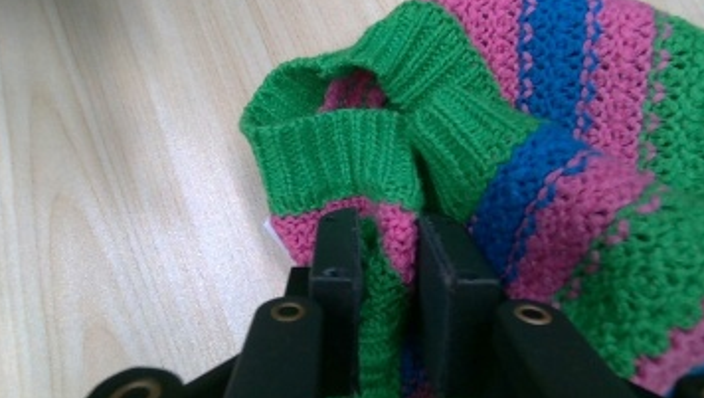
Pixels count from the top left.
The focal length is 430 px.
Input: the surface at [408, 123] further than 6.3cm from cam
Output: Yep
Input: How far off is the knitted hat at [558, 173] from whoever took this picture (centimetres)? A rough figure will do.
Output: 7cm
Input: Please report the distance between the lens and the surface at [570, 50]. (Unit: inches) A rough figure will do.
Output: 4in
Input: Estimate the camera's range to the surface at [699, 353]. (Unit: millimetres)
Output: 61mm
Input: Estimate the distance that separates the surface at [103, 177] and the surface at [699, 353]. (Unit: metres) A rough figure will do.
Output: 0.15m
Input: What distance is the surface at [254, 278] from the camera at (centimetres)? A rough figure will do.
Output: 12cm
